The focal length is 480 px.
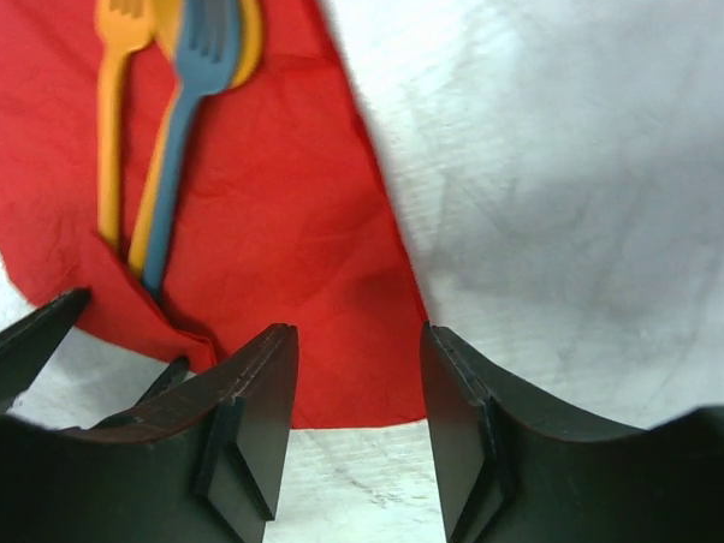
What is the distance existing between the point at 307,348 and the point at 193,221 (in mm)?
69

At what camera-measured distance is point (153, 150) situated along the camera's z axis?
7.07 inches

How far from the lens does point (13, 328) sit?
19.7 centimetres

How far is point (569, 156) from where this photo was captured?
5.54 inches

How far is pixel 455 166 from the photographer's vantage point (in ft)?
0.50

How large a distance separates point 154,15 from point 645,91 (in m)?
0.15

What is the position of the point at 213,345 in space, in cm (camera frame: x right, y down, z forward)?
(-6.6, 3.3, 21.1)

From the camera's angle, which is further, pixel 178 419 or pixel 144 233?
pixel 144 233

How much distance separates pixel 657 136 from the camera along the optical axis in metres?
0.13

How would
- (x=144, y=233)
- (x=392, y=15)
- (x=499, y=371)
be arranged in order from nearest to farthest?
(x=499, y=371)
(x=392, y=15)
(x=144, y=233)

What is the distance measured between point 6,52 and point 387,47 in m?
0.15

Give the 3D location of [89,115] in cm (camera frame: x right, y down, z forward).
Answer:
(-10.7, -6.1, 18.4)

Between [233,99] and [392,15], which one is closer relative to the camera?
[392,15]

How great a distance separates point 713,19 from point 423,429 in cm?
16.4

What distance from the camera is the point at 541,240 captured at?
0.15 m

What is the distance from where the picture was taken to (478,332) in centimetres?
17.2

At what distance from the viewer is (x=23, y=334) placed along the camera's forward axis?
0.20m

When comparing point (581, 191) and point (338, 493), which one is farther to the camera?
point (338, 493)

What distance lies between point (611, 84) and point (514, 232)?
50 mm

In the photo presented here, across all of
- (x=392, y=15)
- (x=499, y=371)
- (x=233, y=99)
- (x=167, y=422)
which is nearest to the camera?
(x=167, y=422)

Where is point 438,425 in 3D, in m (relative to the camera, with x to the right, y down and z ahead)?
(0.020, 0.040, 0.121)

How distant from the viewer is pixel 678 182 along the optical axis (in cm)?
13.5

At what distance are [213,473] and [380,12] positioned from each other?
0.13 metres
